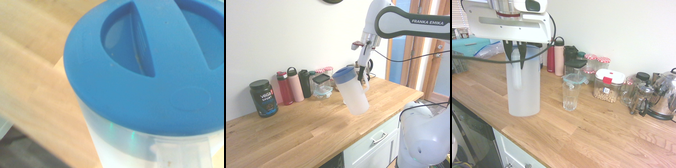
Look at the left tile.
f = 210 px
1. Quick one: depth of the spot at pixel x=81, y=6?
501 millimetres
